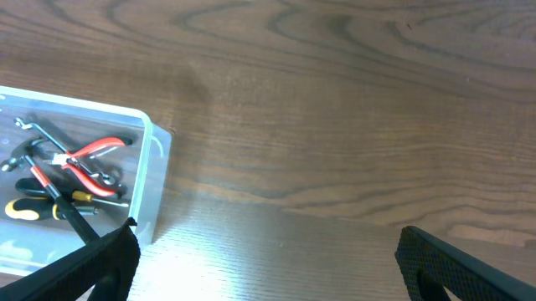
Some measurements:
Operator: how far r the fingers from the orange strip located at (38, 172)
Report lengths in mm. A rough figure will do.
Robot: That's about 395 mm.
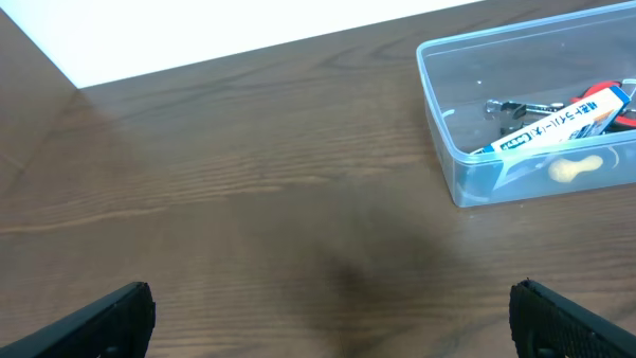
Operator: how far r the fingers from the container located at (534, 60)
Report lengths in mm. A rough figure will do.
Robot: That's about 443 mm.
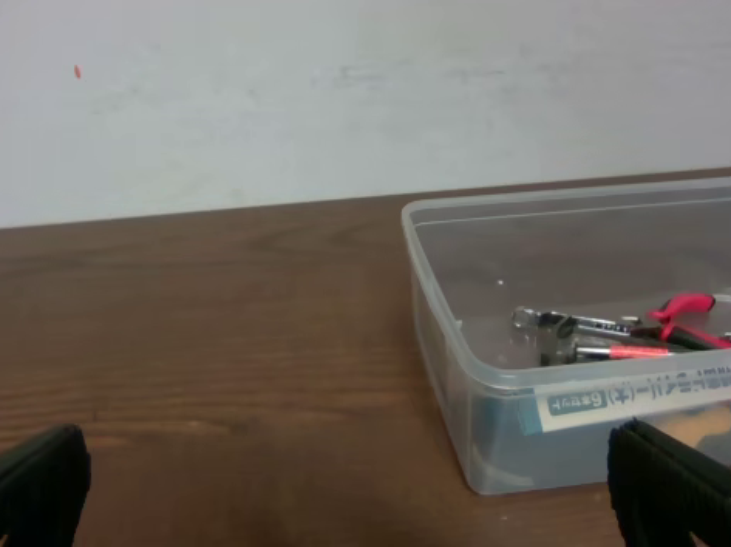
Operator: how far r the fingers from the container located at (591, 252)
Report lengths in mm. A rough figure will do.
Robot: That's about 354 mm.
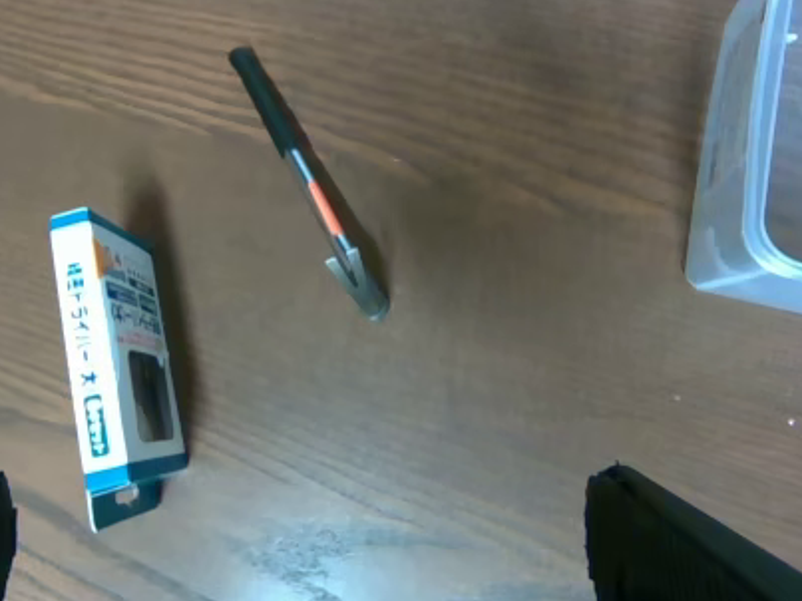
Operator: how far r the fingers from the blue-and-white box located at (104, 267)
Report lengths in mm. A rough figure will do.
Robot: That's about 242 mm.
